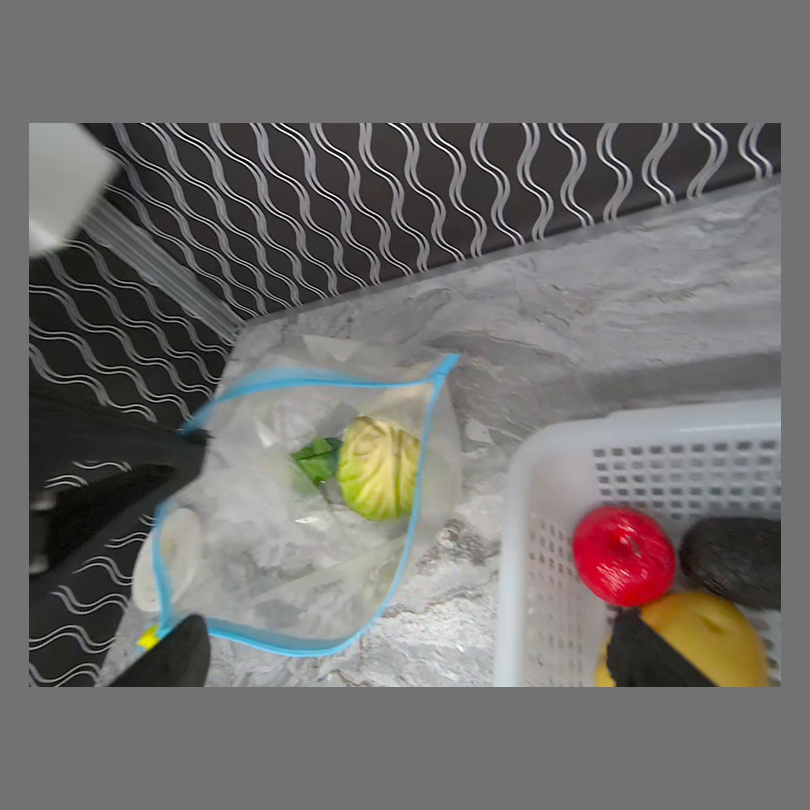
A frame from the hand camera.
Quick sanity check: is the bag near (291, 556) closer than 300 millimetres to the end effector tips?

No

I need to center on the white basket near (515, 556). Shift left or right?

Right

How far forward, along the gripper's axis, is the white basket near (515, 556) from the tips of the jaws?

About 112 millimetres

